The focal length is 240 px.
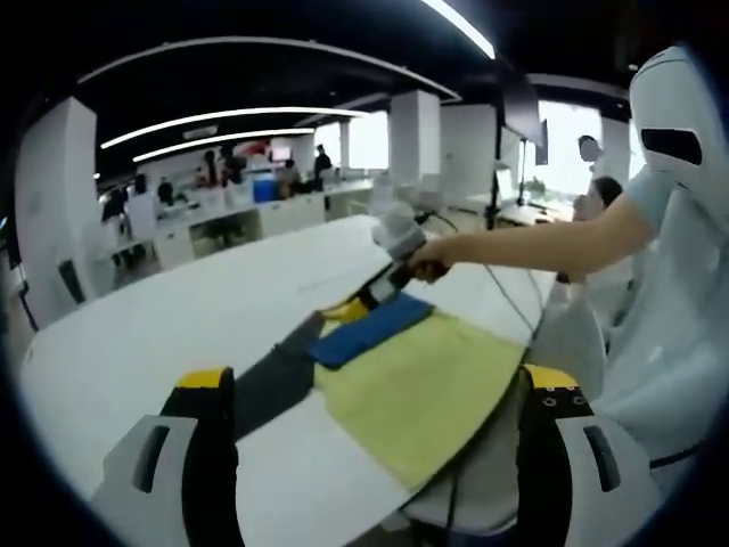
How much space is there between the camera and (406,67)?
2.913 metres

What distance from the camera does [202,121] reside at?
375.9cm

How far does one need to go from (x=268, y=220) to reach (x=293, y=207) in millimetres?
316

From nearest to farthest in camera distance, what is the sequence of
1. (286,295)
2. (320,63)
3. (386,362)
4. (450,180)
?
(386,362)
(286,295)
(320,63)
(450,180)

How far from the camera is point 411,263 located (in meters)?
0.350

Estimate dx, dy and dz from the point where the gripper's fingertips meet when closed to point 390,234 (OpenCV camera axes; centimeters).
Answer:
(2.5, -10.0, 23.1)

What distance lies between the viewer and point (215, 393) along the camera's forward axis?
72 millimetres

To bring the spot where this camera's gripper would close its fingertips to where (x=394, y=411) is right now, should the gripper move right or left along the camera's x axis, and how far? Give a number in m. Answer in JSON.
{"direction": "right", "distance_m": 0.034}

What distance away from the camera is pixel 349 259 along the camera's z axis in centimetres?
89.1

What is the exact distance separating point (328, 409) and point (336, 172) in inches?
153.40

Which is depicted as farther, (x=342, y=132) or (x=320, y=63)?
(x=342, y=132)

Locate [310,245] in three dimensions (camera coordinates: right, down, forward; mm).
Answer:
(-281, -96, 1033)

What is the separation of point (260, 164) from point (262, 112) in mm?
1422

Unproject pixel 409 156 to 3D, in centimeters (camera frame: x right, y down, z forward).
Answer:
(67.8, -215.5, 433.4)

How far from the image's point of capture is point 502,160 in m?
4.043

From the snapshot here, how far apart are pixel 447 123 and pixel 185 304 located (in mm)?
5571

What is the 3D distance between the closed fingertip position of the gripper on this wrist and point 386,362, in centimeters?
33.4

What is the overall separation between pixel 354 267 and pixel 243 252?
1.846ft

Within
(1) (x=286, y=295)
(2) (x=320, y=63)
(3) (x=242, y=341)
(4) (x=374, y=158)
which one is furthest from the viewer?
(4) (x=374, y=158)

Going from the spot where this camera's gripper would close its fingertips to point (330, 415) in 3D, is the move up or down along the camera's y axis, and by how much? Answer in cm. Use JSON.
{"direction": "down", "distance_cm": 18.0}

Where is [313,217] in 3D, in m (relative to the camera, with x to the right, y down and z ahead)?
(-0.699, -0.580, 2.683)

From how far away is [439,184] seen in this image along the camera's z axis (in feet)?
13.003

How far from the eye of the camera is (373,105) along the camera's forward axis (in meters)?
4.854

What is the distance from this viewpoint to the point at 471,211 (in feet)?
16.245

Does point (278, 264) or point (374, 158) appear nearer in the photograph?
point (278, 264)

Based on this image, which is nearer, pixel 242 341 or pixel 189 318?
pixel 242 341

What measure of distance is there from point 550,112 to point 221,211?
5.008 m
